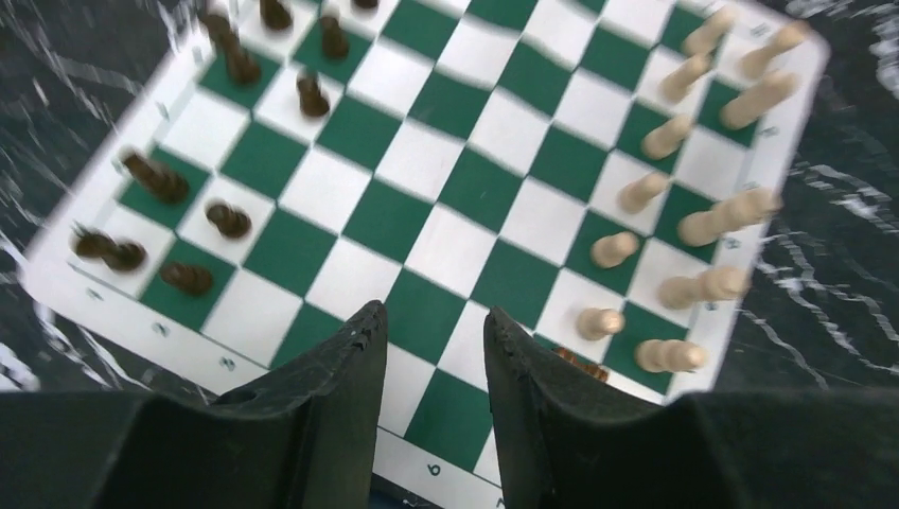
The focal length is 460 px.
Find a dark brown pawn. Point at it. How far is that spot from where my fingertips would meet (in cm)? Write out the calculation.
Where the fingertips would meet: pixel (433, 313), depth ≈ 14.9 cm
Dark brown pawn: pixel (189, 278), depth ≈ 20.9 cm
Forward = object depth − fingertip depth = 20.9 − 14.9 = 6.0 cm
Right of the fingertips ≈ -11.3 cm
Down from the fingertips ≈ -0.9 cm
Distance = √(forward² + right² + down²) = √(6.0² + (-11.3)² + (-0.9)²) = 12.8 cm
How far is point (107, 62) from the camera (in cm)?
24.8
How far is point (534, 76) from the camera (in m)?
0.26
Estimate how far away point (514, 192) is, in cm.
24.5
